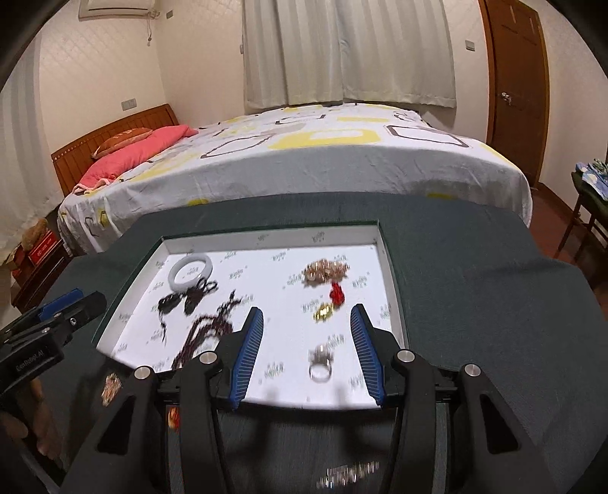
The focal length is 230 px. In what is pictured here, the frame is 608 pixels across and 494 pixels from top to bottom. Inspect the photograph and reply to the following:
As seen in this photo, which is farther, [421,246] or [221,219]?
[221,219]

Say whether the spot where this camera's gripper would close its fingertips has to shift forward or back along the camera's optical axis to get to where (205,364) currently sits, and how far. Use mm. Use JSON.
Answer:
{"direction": "back", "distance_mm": 59}

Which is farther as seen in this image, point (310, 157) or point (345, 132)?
point (345, 132)

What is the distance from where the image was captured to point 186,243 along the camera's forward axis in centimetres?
32.3

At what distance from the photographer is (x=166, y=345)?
20.7cm

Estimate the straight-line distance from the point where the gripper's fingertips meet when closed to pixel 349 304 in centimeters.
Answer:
10.7

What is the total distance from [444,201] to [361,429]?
16.48 inches

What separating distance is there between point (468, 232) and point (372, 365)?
330 mm

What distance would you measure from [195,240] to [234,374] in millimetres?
293

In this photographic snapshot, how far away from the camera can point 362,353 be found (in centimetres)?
9.3

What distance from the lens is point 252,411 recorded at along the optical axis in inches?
6.08

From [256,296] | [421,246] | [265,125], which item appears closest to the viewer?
[256,296]

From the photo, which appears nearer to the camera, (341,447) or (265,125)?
(341,447)

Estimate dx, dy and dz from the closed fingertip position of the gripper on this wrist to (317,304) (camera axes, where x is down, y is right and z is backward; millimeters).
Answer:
(13, 9, -103)

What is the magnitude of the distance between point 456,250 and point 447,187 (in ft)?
0.70

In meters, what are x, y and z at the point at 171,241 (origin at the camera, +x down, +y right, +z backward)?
(-0.022, -0.215, -0.324)

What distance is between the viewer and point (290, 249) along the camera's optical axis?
0.30m

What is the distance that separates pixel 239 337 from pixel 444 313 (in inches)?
7.90

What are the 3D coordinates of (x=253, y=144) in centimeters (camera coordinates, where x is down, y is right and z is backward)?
(-31.3, -15.2, -59.6)

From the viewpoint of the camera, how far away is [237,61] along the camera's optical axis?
1.37m

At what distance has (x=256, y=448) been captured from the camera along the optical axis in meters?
0.13

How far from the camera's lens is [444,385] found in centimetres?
6.3

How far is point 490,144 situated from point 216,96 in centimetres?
242.9

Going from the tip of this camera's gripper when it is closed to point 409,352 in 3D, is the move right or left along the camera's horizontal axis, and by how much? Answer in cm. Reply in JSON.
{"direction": "right", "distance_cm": 3.7}

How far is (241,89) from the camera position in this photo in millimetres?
1540

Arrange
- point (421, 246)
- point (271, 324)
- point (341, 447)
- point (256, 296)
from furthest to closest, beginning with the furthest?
point (421, 246) → point (256, 296) → point (271, 324) → point (341, 447)

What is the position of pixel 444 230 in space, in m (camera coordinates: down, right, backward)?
(-0.037, 0.209, -0.311)
